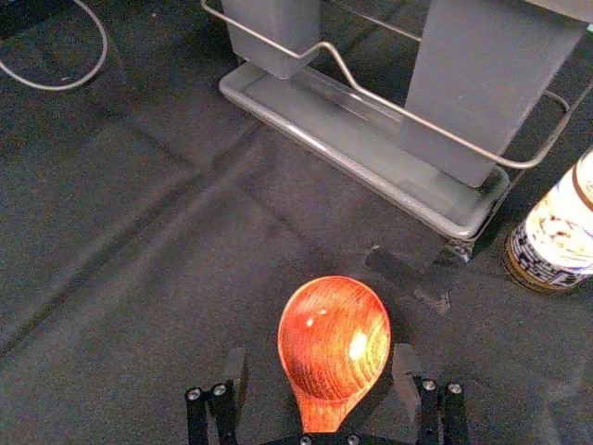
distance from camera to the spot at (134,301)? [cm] Roughly 24.3 cm.
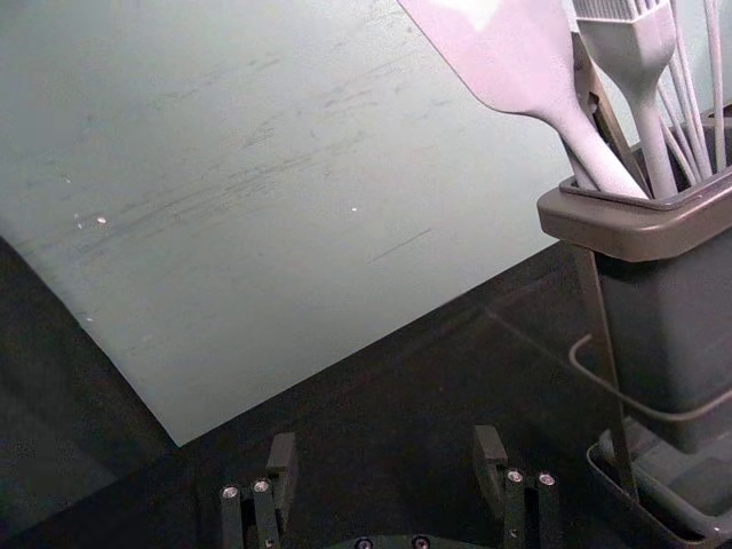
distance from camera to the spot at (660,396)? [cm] Roughly 17.2 cm.
